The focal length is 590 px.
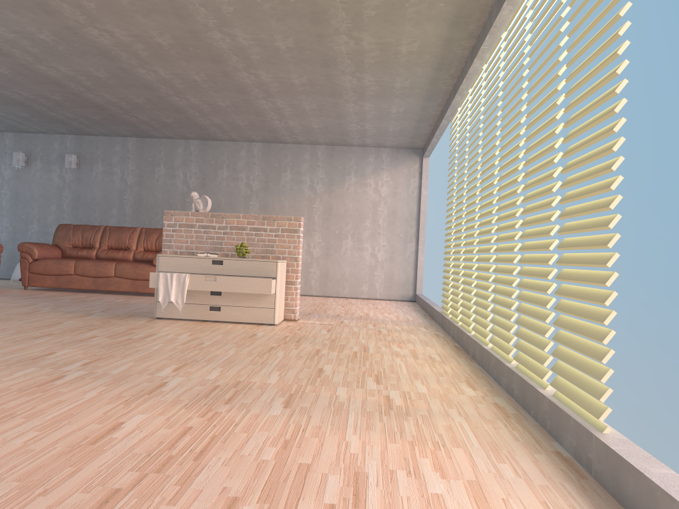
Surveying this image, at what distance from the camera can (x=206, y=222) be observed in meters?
5.97

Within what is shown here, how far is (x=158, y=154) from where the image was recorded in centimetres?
972

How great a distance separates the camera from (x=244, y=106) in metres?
7.26

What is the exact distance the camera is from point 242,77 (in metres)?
6.05

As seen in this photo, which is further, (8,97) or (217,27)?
(8,97)

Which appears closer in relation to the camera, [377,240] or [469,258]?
[469,258]

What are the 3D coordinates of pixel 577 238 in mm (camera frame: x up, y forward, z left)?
(64, 2324, -940)

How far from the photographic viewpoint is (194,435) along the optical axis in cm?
215

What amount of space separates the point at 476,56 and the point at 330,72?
1.59 metres

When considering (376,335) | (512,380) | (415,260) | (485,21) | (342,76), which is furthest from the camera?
(415,260)

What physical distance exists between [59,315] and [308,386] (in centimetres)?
339

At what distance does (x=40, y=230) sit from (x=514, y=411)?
30.3ft

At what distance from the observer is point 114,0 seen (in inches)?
170

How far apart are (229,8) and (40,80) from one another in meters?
3.36

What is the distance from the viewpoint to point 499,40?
3928mm

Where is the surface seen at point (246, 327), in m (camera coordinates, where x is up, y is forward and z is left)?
(-0.65, 5.25, 0.83)

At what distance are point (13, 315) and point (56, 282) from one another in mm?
2856

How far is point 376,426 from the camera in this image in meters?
2.38

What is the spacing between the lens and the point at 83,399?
2.56 m

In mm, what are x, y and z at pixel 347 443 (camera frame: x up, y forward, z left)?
(-690, 2152, -28)

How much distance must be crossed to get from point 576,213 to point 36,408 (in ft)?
7.51

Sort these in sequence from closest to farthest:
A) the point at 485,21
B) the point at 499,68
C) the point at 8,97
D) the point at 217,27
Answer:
1. the point at 499,68
2. the point at 485,21
3. the point at 217,27
4. the point at 8,97

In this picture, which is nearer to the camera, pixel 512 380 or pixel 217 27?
pixel 512 380
